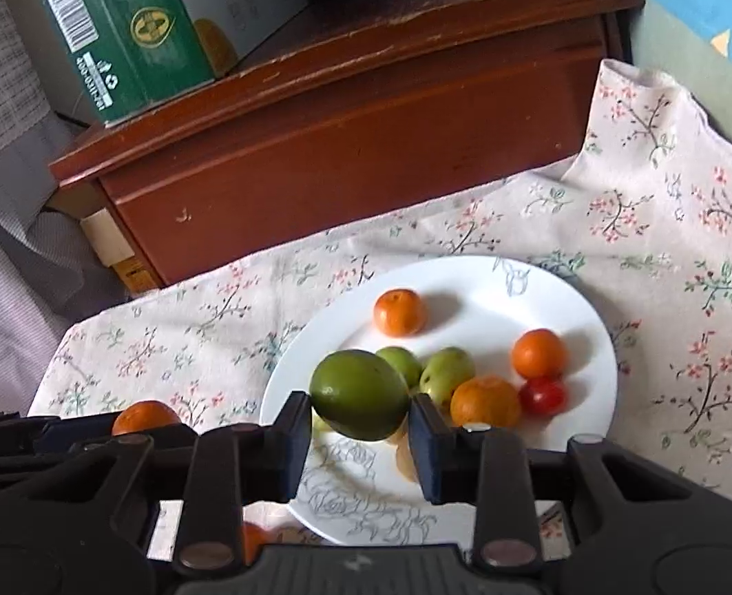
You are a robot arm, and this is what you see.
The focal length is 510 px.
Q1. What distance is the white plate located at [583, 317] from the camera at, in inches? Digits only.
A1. 11

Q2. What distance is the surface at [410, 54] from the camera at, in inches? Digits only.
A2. 13

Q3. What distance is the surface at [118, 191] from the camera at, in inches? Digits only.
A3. 16

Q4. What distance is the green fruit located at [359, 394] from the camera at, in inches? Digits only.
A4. 6

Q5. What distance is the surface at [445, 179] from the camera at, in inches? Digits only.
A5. 16

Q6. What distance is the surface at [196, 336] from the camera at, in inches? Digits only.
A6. 16

